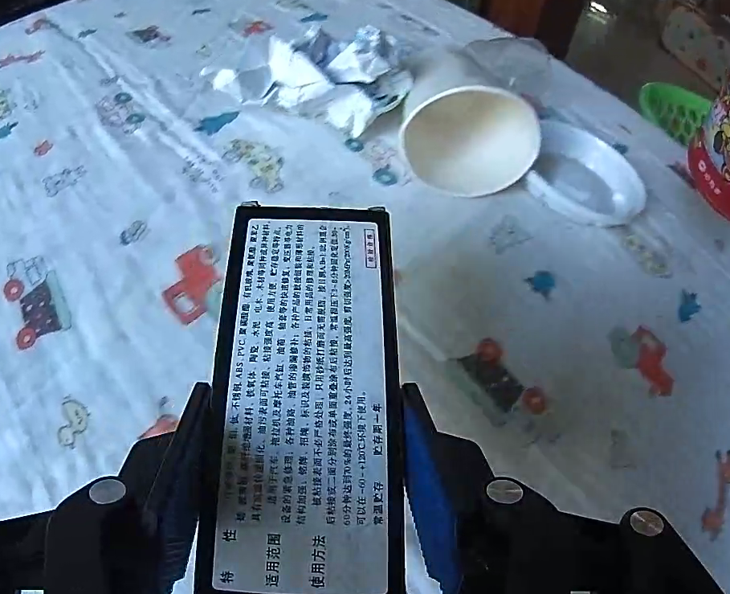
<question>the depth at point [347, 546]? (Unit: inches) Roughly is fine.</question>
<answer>4</answer>
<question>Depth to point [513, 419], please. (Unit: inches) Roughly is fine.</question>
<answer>8</answer>
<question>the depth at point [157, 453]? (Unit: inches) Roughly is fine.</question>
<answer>3</answer>
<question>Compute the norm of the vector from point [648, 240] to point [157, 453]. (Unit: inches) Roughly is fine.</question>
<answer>12</answer>
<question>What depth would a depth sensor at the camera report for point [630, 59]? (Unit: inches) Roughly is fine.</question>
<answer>103</answer>
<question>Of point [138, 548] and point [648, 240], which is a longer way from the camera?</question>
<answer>point [648, 240]</answer>
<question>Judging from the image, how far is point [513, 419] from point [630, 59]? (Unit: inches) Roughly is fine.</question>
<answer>131</answer>
